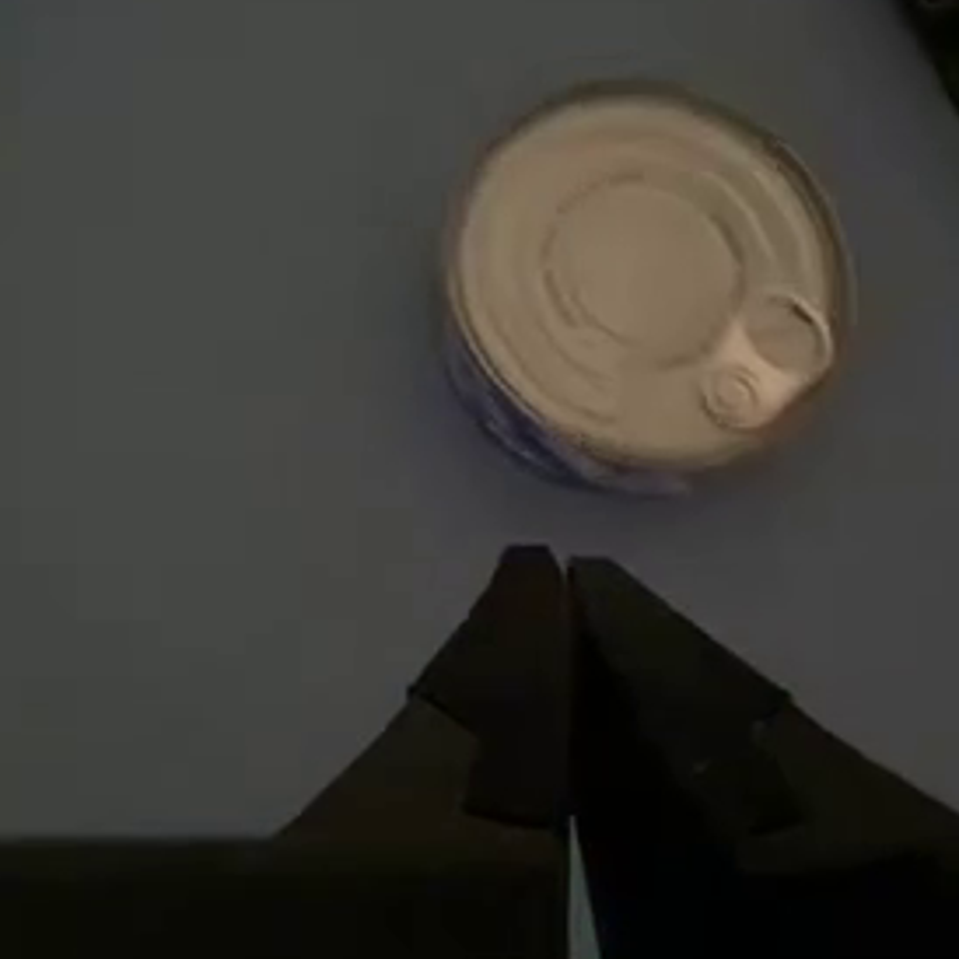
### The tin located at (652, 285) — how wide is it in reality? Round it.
About 8 cm.

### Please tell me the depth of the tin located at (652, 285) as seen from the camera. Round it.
About 23 cm.

